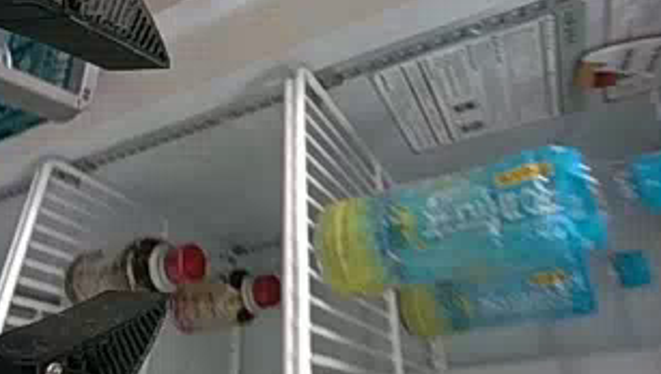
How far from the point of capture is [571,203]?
0.797 ft

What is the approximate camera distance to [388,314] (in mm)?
402

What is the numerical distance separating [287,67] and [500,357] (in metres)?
0.39

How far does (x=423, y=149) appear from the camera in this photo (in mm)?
478

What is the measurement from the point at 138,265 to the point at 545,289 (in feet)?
1.12

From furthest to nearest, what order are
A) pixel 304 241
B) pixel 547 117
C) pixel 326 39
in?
pixel 547 117 → pixel 326 39 → pixel 304 241

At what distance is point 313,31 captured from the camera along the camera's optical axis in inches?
13.25

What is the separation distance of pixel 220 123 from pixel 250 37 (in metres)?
0.10

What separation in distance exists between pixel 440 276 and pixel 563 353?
1.025ft

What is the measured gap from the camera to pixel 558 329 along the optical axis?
1.676ft

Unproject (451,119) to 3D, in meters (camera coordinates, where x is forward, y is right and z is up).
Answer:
(0.434, 0.112, 0.063)

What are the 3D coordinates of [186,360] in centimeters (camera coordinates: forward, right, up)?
(66.4, -20.4, -24.5)

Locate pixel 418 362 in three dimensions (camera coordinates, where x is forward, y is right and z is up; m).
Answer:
(0.518, 0.097, -0.193)

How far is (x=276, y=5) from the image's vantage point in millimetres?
323

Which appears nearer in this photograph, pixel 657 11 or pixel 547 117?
pixel 657 11

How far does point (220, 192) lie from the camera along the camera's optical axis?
54.0 cm

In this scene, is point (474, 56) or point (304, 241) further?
point (474, 56)

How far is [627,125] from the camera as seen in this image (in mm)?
449

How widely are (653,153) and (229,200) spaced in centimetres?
47.7

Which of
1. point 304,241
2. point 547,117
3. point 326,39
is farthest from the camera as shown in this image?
point 547,117

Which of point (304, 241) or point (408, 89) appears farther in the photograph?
point (408, 89)

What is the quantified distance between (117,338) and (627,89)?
43.3 centimetres

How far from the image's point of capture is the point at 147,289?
409 mm
